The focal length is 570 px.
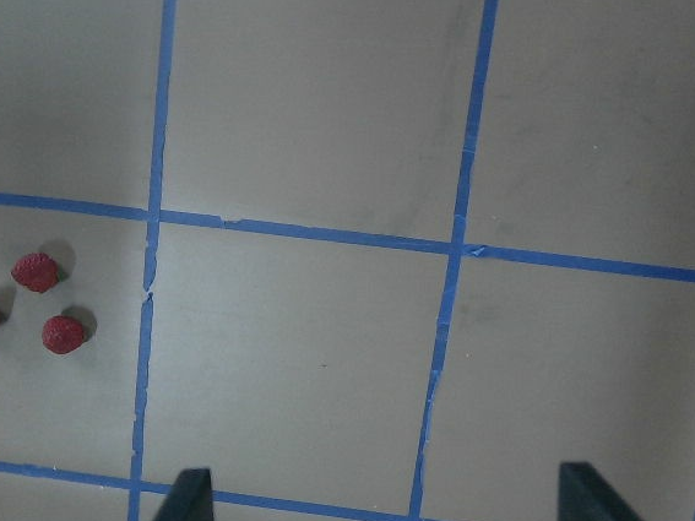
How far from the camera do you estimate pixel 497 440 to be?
1.543ft

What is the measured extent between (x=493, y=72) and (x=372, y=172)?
0.386ft

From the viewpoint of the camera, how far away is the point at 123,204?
46.0 cm

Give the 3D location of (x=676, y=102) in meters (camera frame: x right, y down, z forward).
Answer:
(0.248, -0.119, 0.435)

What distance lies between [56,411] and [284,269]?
234mm

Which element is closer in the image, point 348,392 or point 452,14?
point 452,14

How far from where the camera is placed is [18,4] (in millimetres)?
445

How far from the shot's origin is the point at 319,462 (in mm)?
478

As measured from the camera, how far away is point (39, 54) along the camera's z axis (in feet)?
1.472

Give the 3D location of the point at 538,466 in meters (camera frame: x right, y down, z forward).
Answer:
(0.159, 0.171, 0.472)

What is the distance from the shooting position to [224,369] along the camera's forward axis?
1.547ft

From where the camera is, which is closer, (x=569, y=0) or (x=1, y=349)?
(x=569, y=0)

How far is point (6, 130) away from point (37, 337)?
172 millimetres

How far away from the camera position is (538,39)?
1.421 feet

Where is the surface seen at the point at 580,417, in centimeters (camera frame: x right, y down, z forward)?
(19.1, 12.9, 46.5)

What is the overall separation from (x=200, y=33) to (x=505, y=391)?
374 millimetres

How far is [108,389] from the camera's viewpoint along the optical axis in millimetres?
477

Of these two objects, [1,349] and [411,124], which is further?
[1,349]

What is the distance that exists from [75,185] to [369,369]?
0.927ft

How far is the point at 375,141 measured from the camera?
17.57 inches

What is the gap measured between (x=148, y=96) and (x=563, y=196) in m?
0.334
